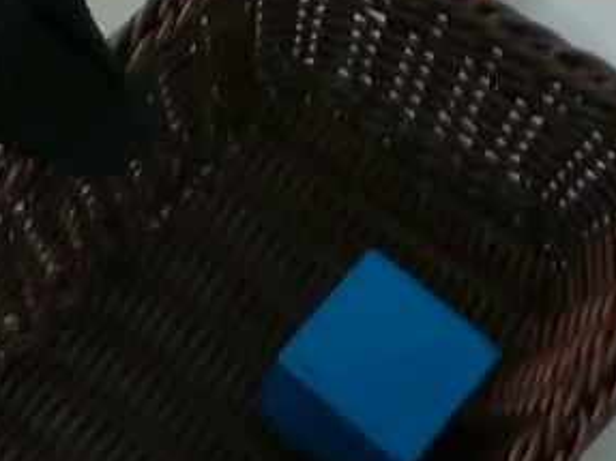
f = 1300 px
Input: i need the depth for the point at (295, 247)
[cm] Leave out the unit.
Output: 46.3
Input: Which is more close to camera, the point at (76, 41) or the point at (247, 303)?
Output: point at (76, 41)
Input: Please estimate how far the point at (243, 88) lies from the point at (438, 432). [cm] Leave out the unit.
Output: 15.9
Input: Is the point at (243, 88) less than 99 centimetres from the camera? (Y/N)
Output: Y
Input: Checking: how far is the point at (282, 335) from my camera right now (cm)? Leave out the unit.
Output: 44.5
